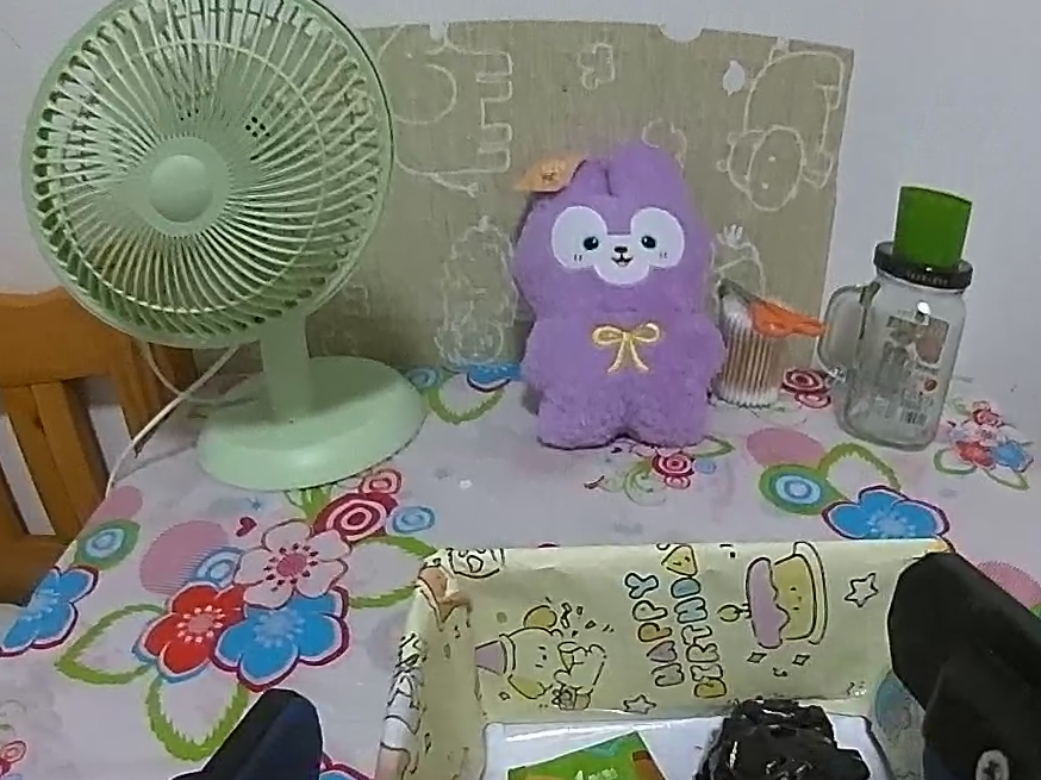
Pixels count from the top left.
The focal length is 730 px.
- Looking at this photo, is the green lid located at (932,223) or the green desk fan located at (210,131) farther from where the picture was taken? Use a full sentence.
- From the camera's viewpoint, the farther of the green lid located at (932,223) and the green desk fan located at (210,131) is the green lid.
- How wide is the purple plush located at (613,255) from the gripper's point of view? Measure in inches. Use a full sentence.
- The width of the purple plush located at (613,255) is 4.8 in.
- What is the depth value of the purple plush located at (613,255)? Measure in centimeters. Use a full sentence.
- In this image, the depth of the purple plush located at (613,255) is roughly 47.3 cm.
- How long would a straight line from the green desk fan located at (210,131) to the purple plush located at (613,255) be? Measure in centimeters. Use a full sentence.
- Taking depth into account, the green desk fan located at (210,131) and the purple plush located at (613,255) are 27.2 cm apart.
